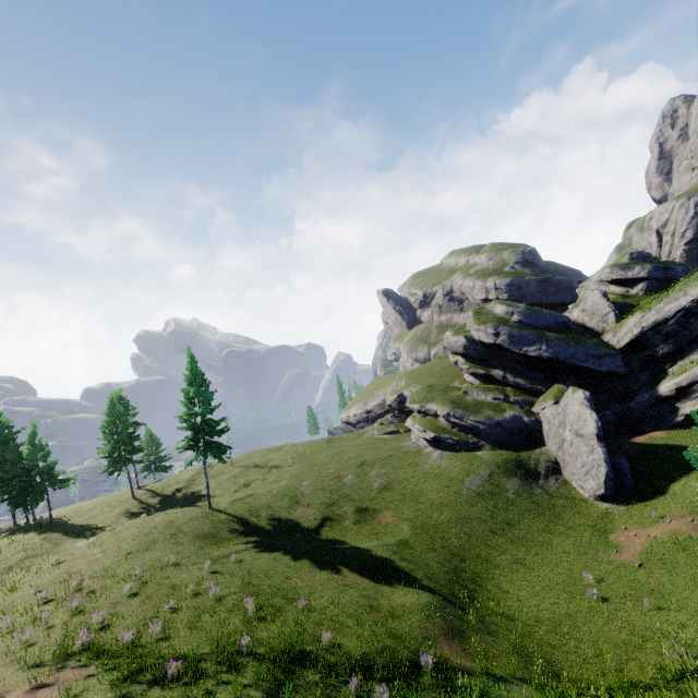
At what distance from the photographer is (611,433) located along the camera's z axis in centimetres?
3447

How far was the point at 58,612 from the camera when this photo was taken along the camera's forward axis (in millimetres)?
19234

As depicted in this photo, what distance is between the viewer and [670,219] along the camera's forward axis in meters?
60.8

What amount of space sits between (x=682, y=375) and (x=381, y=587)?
101ft

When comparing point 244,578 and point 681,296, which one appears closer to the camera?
point 244,578

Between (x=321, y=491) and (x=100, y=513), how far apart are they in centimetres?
2687

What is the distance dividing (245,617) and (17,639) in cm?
1056

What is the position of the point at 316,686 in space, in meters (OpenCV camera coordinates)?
(-1.18, 12.35, 12.77)

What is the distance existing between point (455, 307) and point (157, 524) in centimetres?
5986

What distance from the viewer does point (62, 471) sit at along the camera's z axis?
3888cm

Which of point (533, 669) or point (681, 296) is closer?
point (533, 669)

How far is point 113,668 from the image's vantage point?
45.4 ft

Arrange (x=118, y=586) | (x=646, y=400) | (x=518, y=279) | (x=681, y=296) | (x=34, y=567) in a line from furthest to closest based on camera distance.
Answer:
(x=518, y=279) > (x=646, y=400) > (x=681, y=296) > (x=34, y=567) > (x=118, y=586)

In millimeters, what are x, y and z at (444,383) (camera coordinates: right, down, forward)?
(13424, 4833, 49094)

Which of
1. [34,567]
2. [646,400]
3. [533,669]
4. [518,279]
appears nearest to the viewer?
[533,669]

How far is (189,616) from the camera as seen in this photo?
59.2 feet

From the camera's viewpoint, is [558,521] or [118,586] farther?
[558,521]

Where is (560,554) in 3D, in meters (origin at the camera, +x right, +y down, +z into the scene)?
(14.57, 14.19, 24.09)

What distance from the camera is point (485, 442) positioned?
36.9m

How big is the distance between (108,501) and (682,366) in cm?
6350

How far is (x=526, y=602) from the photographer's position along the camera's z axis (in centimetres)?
2083

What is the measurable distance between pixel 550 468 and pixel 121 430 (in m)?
48.1

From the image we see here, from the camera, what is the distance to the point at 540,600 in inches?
815
